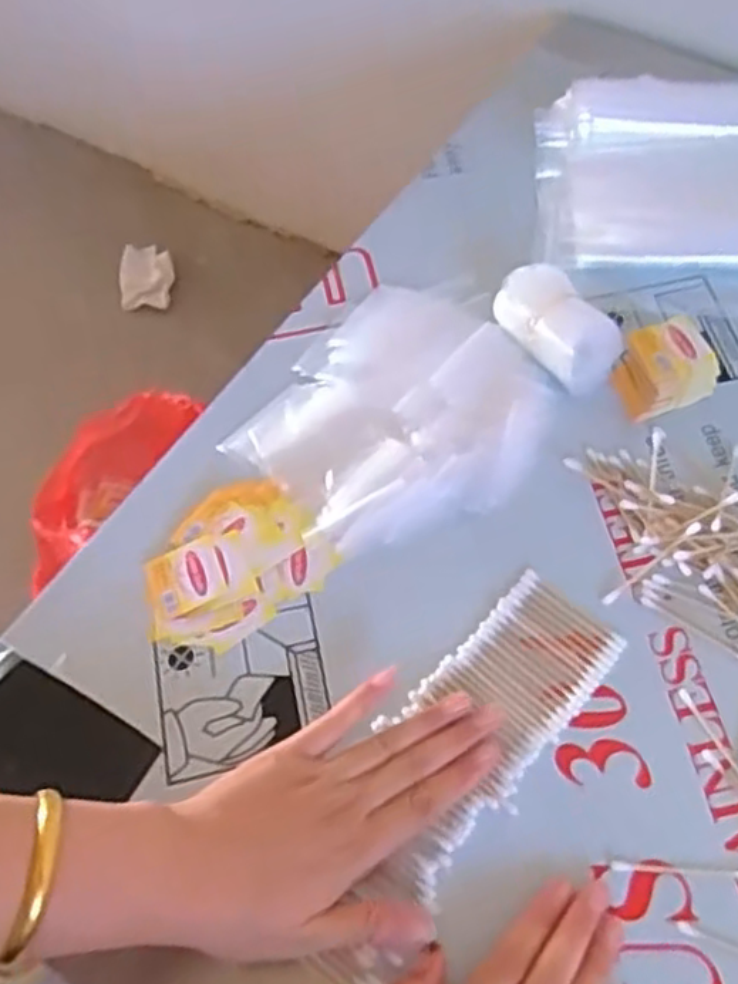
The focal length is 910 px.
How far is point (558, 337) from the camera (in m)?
0.575
